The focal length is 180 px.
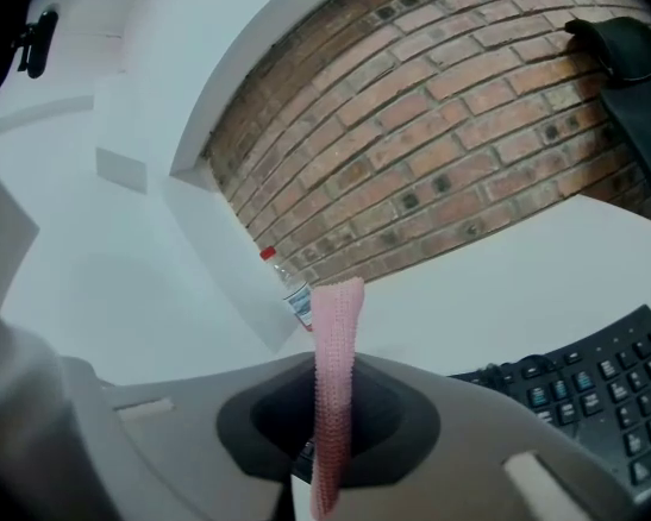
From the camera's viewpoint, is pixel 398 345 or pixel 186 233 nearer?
pixel 398 345

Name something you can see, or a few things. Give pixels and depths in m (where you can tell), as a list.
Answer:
- keyboard (608, 401)
- cloth (339, 324): 0.088 m

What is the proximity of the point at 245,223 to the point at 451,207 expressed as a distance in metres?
0.634

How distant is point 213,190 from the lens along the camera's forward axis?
60.2cm

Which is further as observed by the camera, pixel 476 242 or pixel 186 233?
pixel 186 233

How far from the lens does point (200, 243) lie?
0.520 metres

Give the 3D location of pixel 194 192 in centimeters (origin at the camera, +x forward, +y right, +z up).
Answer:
(54.9, -46.8, 24.6)

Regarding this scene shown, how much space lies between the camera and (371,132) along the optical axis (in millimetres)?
341

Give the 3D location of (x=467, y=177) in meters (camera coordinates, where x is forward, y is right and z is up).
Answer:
(0.292, 0.288, 0.174)

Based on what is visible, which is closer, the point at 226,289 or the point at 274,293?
the point at 226,289

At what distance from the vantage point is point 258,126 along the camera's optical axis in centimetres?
44.4

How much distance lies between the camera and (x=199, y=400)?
0.133 feet

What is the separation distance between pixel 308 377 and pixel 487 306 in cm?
25.3

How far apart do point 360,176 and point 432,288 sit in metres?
0.291

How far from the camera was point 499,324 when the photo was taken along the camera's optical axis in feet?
0.507

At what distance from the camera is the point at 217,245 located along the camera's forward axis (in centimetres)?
55.6

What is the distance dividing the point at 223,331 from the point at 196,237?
30.8 cm

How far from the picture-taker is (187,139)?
1.384 ft
